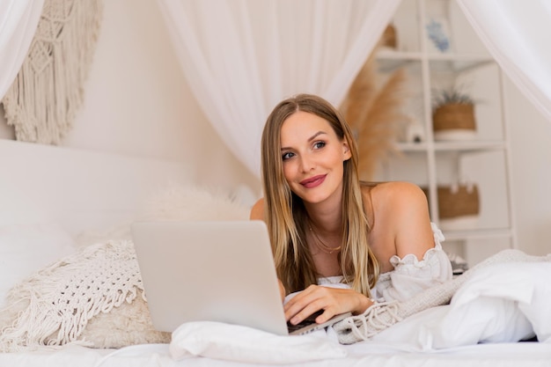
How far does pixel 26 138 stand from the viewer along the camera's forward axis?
2.32 metres

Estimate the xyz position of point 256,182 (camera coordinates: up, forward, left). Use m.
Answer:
(0.01, 3.99, 0.11)

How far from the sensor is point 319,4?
2646mm

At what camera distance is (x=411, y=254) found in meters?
1.88

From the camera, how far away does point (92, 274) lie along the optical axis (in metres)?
1.70

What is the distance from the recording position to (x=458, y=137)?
14.2ft

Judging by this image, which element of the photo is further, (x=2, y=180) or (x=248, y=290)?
(x=2, y=180)

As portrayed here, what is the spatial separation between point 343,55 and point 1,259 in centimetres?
151

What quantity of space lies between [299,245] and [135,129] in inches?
55.9

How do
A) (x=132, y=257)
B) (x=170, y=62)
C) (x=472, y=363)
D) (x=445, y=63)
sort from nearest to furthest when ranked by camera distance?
(x=472, y=363)
(x=132, y=257)
(x=170, y=62)
(x=445, y=63)

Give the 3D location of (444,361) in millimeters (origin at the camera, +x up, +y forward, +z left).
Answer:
(-316, 1207, -300)

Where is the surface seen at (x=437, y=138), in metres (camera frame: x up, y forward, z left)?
(0.29, 4.39, -1.05)

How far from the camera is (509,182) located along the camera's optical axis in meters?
4.39

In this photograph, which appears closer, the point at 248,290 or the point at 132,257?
the point at 248,290

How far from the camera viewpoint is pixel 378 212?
6.81ft

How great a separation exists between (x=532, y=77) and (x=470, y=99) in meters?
3.09

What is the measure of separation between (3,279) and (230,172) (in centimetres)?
234

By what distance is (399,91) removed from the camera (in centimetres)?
429

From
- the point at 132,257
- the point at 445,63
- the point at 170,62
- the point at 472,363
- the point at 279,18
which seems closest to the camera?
the point at 472,363

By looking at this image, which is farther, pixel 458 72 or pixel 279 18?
pixel 458 72

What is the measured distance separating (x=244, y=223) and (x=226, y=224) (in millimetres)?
44

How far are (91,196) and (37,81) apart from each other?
0.50 metres

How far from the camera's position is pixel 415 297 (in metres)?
1.57
